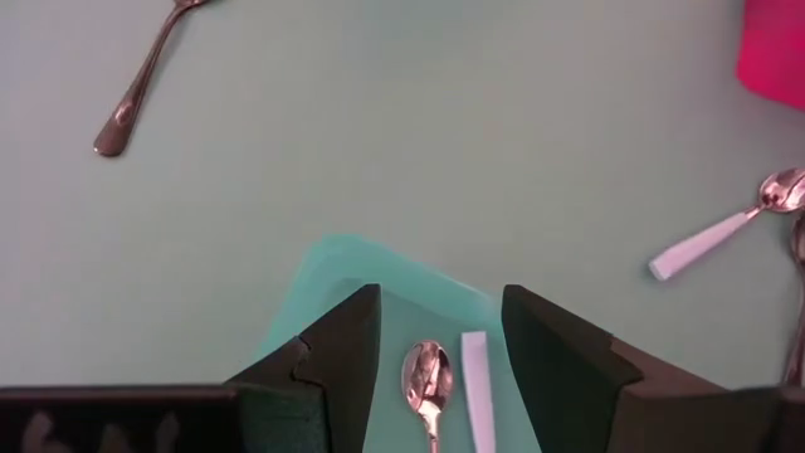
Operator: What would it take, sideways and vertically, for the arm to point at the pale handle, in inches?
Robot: 1.2 to the right and 4.2 down
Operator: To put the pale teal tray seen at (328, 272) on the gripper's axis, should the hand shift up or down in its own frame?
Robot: down
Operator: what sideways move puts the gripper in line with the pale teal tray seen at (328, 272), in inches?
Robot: 2.3 to the left
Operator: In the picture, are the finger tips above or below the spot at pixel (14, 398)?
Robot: above
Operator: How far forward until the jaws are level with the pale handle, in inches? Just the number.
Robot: 3.9
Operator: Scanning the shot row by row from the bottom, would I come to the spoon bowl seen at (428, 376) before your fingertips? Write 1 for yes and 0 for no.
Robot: 1
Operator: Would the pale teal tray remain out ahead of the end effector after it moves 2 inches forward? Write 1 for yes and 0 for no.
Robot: 1
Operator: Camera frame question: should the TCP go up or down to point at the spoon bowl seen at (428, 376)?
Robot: down
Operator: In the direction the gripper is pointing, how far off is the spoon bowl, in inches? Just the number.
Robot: 3.7
